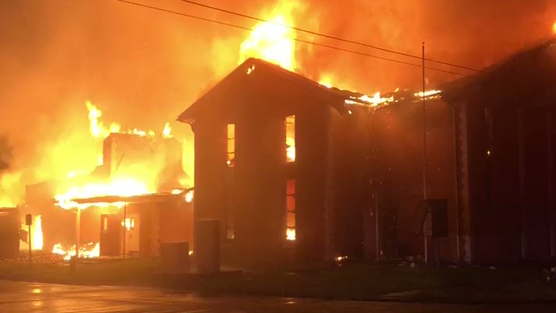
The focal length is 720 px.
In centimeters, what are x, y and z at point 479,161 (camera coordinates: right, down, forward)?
(711, 19, 2486)

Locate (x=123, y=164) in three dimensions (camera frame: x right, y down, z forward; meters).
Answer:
(-9.03, 0.46, 43.29)

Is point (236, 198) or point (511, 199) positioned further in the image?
point (236, 198)

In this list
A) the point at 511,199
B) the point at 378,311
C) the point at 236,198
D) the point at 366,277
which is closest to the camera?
the point at 378,311

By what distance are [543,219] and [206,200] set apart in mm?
14056

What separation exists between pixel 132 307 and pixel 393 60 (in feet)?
82.1

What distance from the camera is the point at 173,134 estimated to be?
51777 mm

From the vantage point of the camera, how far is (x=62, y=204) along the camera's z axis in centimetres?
3735

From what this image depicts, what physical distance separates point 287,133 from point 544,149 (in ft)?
33.7

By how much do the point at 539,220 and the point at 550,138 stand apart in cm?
322

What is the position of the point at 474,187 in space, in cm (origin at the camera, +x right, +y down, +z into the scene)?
(683, 109, 2461)

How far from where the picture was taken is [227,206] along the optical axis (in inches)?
1217

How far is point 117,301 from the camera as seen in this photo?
17761 millimetres

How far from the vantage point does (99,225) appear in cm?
3980

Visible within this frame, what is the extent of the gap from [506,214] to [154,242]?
1779 cm

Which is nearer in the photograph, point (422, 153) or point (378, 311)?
point (378, 311)

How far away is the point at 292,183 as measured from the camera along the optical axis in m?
29.0

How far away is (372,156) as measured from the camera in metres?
27.9

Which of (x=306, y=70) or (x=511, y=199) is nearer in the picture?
(x=511, y=199)

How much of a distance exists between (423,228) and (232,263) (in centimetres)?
871

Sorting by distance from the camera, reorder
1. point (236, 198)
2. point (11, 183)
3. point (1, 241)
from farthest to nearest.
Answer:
1. point (11, 183)
2. point (1, 241)
3. point (236, 198)

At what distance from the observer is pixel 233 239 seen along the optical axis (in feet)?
99.3

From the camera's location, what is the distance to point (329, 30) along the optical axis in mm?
41777
